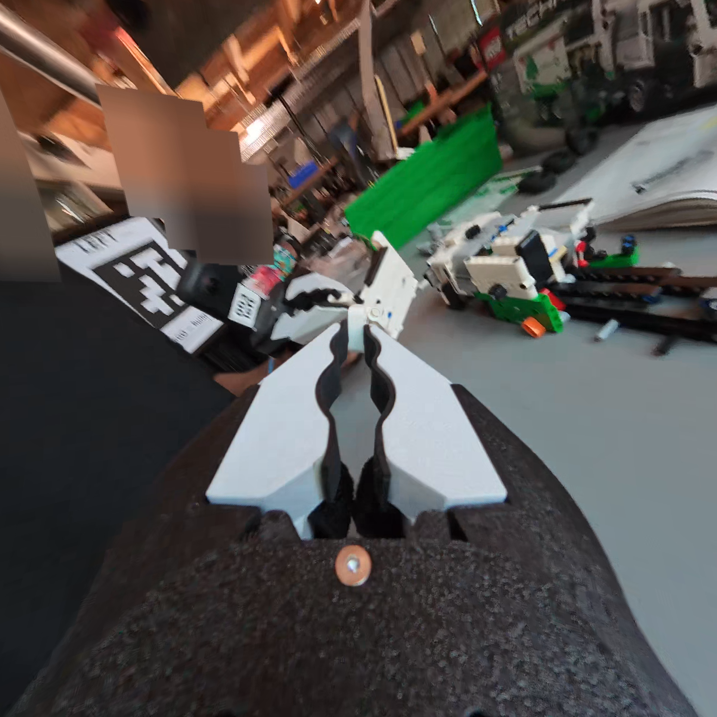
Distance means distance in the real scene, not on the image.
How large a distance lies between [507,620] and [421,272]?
0.446 m

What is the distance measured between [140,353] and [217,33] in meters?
4.384

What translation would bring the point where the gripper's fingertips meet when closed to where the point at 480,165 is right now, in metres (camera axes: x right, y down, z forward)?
(0.223, -0.337, 0.397)

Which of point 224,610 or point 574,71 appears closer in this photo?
point 224,610

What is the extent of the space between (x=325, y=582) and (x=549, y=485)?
51 millimetres

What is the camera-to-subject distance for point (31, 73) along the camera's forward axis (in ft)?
8.975

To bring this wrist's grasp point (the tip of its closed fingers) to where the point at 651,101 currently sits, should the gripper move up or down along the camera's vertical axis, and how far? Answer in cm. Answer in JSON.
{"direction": "up", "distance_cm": 27.8}

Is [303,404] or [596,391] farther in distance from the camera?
[596,391]

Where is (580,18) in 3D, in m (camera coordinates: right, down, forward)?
(0.254, -0.389, 0.344)

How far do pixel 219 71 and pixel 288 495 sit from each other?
683.2cm

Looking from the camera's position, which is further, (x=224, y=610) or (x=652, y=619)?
(x=652, y=619)

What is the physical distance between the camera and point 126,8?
2588 mm

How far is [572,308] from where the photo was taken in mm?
220

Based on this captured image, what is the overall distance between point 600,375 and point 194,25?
4.588 meters

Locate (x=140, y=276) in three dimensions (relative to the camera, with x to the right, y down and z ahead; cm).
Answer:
(-43.5, -16.3, 60.2)

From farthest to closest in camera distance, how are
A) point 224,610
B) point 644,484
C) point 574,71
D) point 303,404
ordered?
point 574,71
point 644,484
point 303,404
point 224,610

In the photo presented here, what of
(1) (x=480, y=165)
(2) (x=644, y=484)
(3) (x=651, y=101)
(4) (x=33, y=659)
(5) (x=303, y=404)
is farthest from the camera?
(1) (x=480, y=165)

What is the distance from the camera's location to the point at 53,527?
176 millimetres

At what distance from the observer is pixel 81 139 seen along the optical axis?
371.3 centimetres

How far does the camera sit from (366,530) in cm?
19.0

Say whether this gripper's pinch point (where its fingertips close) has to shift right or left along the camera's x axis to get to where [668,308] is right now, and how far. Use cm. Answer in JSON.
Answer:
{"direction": "right", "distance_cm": 18.8}

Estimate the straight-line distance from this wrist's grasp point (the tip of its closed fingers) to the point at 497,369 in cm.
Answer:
13.7

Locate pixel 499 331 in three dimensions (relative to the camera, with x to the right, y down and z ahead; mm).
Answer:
(122, -23, 259)

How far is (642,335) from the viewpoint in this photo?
18.2 centimetres

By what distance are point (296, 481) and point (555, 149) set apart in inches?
24.53

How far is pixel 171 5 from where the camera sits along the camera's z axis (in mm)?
2825

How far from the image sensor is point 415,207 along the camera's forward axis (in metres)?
0.559
